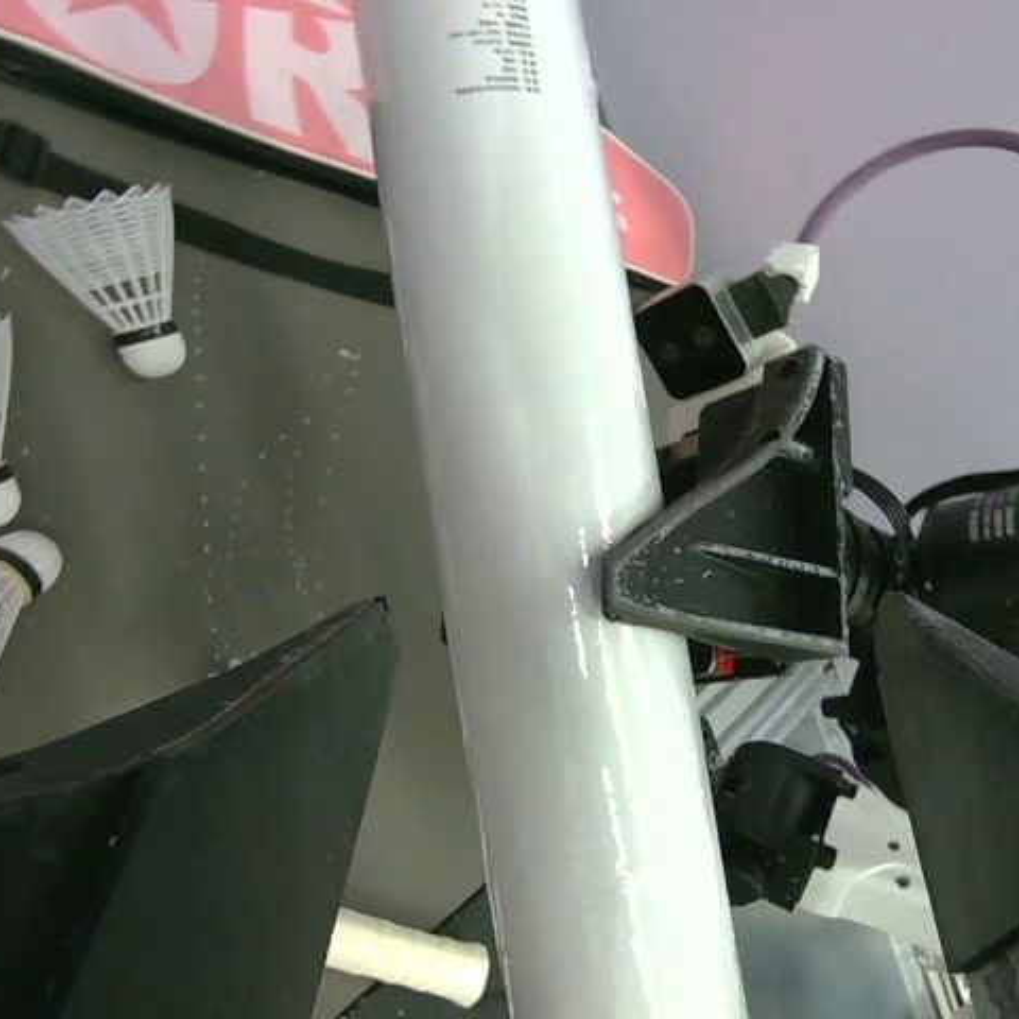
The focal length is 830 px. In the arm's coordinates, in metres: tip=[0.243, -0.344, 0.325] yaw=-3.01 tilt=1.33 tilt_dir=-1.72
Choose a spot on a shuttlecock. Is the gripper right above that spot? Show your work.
Shuttlecock: at (102, 245)
Spot straight below the gripper: (80, 715)
Error right in the picture ~ -0.043 m (as if seen from straight overhead; perspective puts the point's pixel right of the landing spot)
Error up in the picture ~ 0.184 m
Picture right, in the arm's axes = (cos(yaw), sin(yaw)) = (cos(-3.01), sin(-3.01)) = (-0.991, -0.131)
Picture up, in the arm's axes = (-sin(yaw), cos(yaw)) = (0.131, -0.991)
Move = error right * picture right + error up * picture up = -0.043 * (-0.991, -0.131) + 0.184 * (0.131, -0.991) = (0.067, -0.177) m
Goal = tip + move = (0.243, -0.344) + (0.067, -0.177) = (0.310, -0.521) m
Length of the move = sqrt(0.067**2 + (-0.177)**2) = 0.189 m
Lined up (within 0.02 m)? 0.189 >= 0.02, so no
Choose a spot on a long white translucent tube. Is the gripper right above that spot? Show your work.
Long white translucent tube: at (495, 192)
Spot straight below the gripper: (80, 715)
Error right in the picture ~ -0.005 m (as if seen from straight overhead; perspective puts the point's pixel right of the landing spot)
Error up in the picture ~ 0.114 m
Picture right, in the arm's axes = (cos(yaw), sin(yaw)) = (cos(-3.01), sin(-3.01)) = (-0.991, -0.131)
Picture up, in the arm's axes = (-sin(yaw), cos(yaw)) = (0.131, -0.991)
Move = error right * picture right + error up * picture up = -0.005 * (-0.991, -0.131) + 0.114 * (0.131, -0.991) = (0.020, -0.112) m
Goal = tip + move = (0.243, -0.344) + (0.020, -0.112) = (0.263, -0.456) m
Length of the move = sqrt(0.020**2 + (-0.112)**2) = 0.114 m
Lined up (within 0.02 m)? 0.114 >= 0.02, so no
